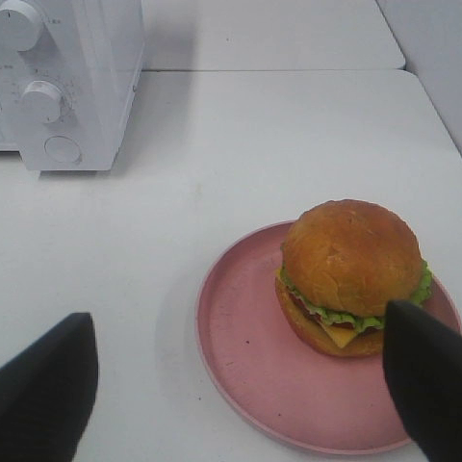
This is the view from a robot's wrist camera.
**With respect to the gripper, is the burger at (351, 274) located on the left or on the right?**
Right.

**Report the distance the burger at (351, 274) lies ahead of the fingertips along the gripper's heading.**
200 millimeters.

